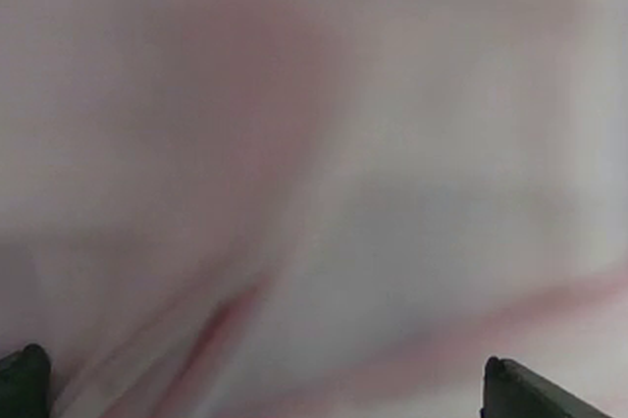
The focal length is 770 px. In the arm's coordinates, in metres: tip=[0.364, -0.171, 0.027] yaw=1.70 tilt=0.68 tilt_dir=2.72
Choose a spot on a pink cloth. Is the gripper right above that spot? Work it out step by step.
Pink cloth: at (281, 112)
Spot straight below the gripper: (230, 339)
Gap right in the picture ≈ 0.011 m
Gap up in the picture ≈ 0.047 m
Picture right, in the arm's axes = (cos(yaw), sin(yaw)) = (cos(1.70), sin(1.70)) = (-0.129, 0.992)
Picture up, in the arm's axes = (-sin(yaw), cos(yaw)) = (-0.992, -0.129)
Move = gap right · picture right + gap up · picture up = 0.011 · (-0.129, 0.992) + 0.047 · (-0.992, -0.129) = (-0.048, 0.005) m
Goal = tip + move = (0.364, -0.171) + (-0.048, 0.005) = (0.316, -0.166) m
Length of the move = √((-0.048)² + 0.005²) = 0.048 m
Lined up (within 0.02 m)? 0.048 ≥ 0.02, so no
